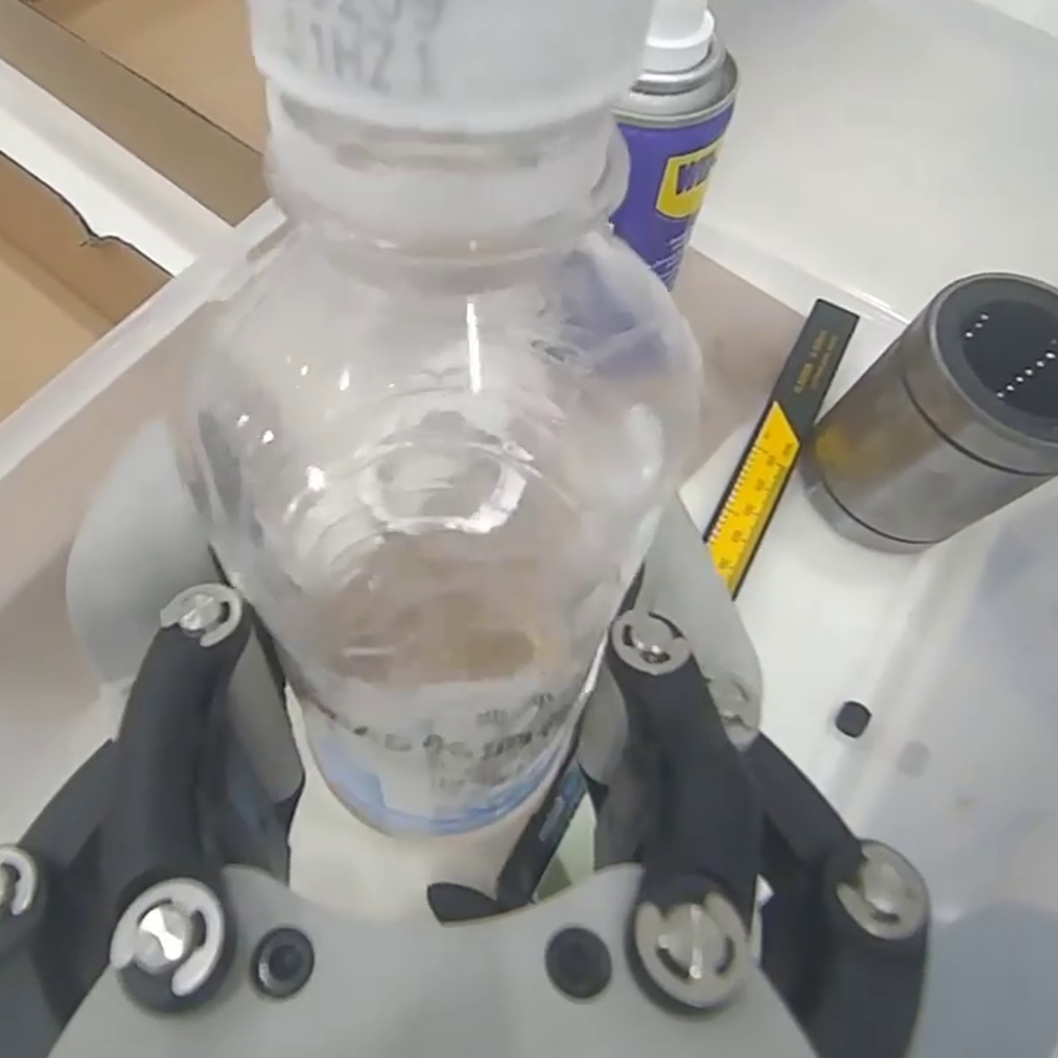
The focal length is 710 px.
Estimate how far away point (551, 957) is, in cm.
6.0
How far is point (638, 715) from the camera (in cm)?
8.7
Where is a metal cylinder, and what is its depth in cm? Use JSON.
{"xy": [1023, 360], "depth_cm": 17.8}
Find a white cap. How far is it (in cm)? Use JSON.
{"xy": [682, 19], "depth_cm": 15.7}
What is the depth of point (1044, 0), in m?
0.344
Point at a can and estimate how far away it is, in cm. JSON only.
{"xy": [675, 117], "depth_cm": 16.6}
